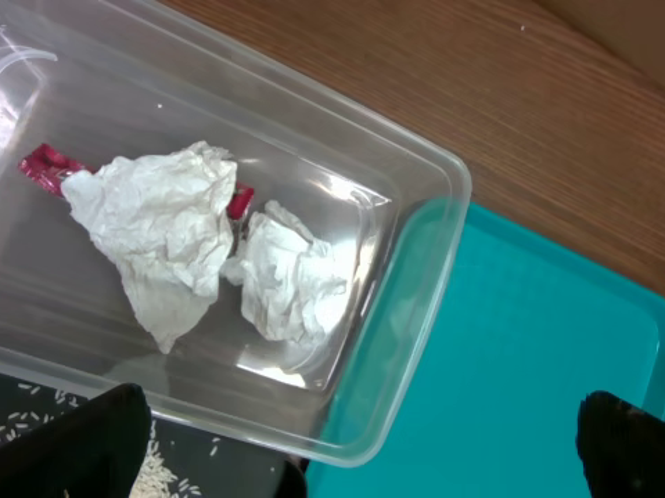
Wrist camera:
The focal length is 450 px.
The real-world distance between the spot at (579, 169) and the spot at (323, 257) is approximately 27 centimetres.
The depth of the spot at (35, 441) is 7 centimetres.
The spot at (248, 407) appears at a camera distance of 33 centimetres.
Taking depth into account, the spot at (613, 356) and the spot at (35, 441) are 45 centimetres apart.
Out of the spot at (136, 407) and the spot at (323, 257), the one further from the camera is the spot at (323, 257).
Along the camera's viewing axis, the spot at (419, 169) is 29 centimetres out.
Measured from the camera, the spot at (613, 356) is 40 centimetres away.
